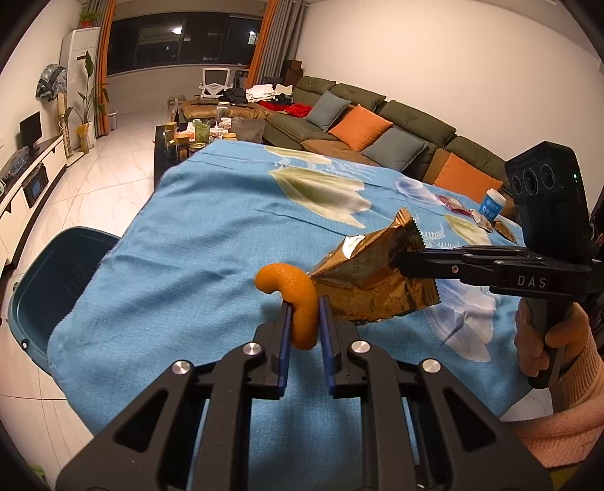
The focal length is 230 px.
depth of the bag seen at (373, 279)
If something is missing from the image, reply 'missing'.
15.2 centimeters
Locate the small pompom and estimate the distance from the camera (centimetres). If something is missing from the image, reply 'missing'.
missing
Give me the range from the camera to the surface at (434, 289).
14.9 centimeters
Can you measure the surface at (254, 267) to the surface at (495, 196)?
54.6 centimeters
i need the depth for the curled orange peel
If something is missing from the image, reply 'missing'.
11.4 centimeters
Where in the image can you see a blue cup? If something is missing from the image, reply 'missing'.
(493, 204)
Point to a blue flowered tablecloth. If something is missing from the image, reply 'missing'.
(211, 234)
